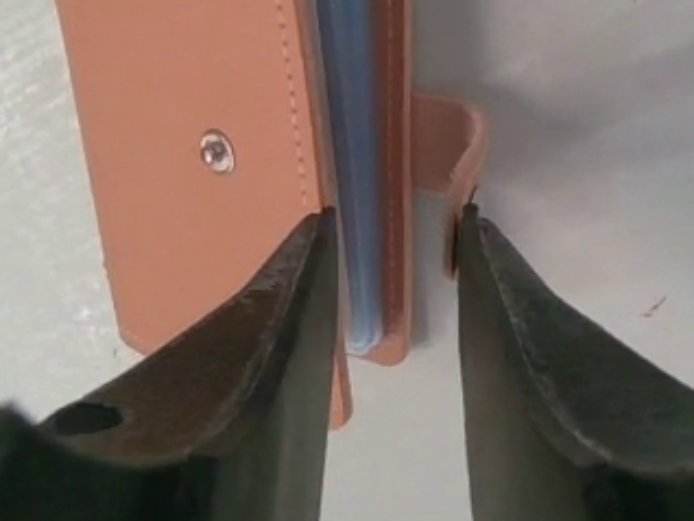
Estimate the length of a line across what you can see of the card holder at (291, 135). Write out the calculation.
Real span ≈ 7.9 cm
Endpoints: (90, 173), (461, 104)
Span in pixels = sqrt((461 - 90)^2 + (173 - 104)^2) = 377 px
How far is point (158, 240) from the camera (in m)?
0.193
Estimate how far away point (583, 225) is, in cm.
19.1
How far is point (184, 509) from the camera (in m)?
0.043
